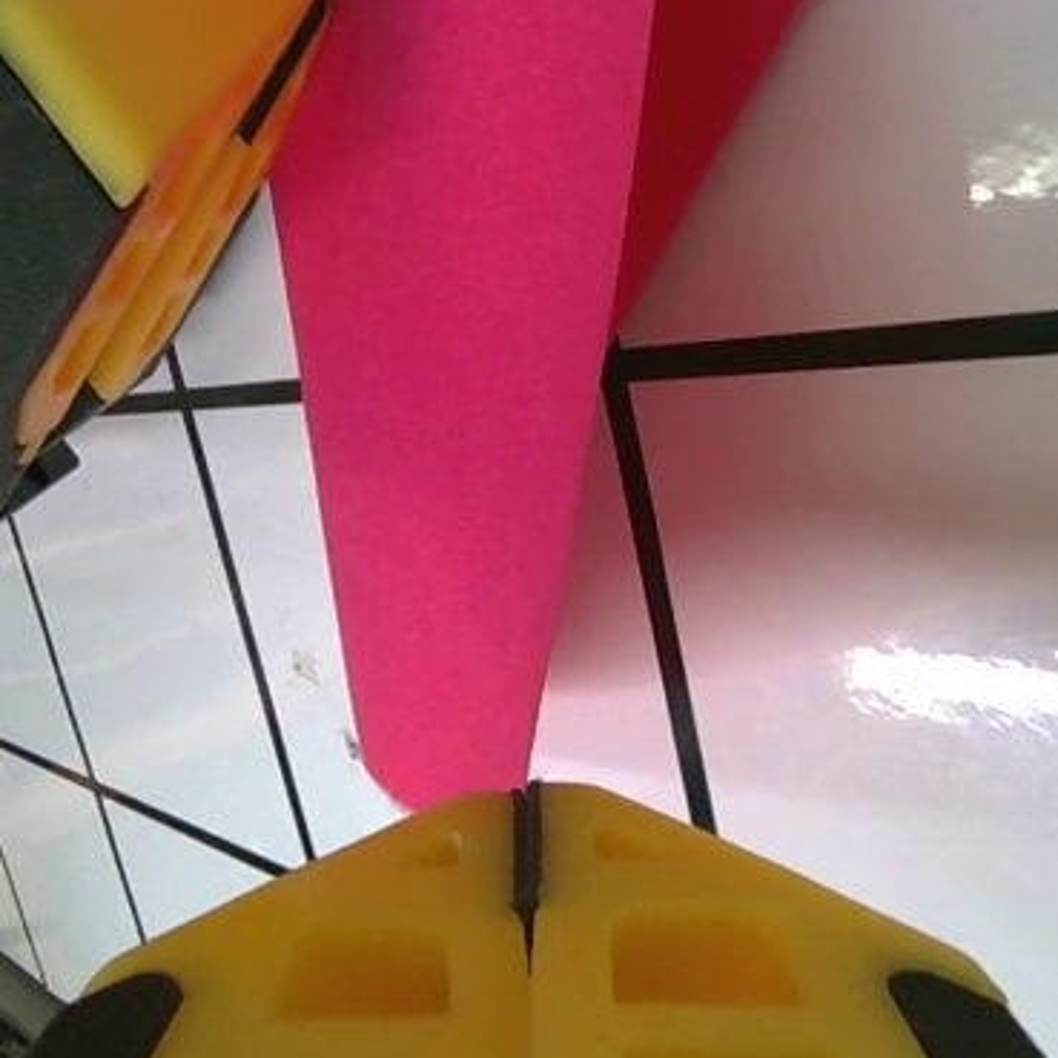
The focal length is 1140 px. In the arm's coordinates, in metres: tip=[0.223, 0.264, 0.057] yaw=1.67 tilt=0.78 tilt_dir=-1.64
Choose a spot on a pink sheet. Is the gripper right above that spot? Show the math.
Pink sheet: at (546, 55)
Spot straight below the gripper: (819, 639)
Offset right in the image ~ -0.031 m
Offset up in the image ~ 0.061 m
Image right, in the arm's axes = (cos(yaw), sin(yaw)) = (cos(1.67), sin(1.67)) = (-0.099, 0.995)
Image up, in the arm's axes = (-sin(yaw), cos(yaw)) = (-0.995, -0.099)
Move = offset right * image right + offset up * image up = -0.031 * (-0.099, 0.995) + 0.061 * (-0.995, -0.099) = (-0.058, -0.037) m
New position = tip + move = (0.223, 0.264) + (-0.058, -0.037) = (0.165, 0.227) m
Distance to move = sqrt((-0.058)**2 + (-0.037)**2) = 0.069 m
Lined up (within 0.02 m)? 0.069 >= 0.02, so no
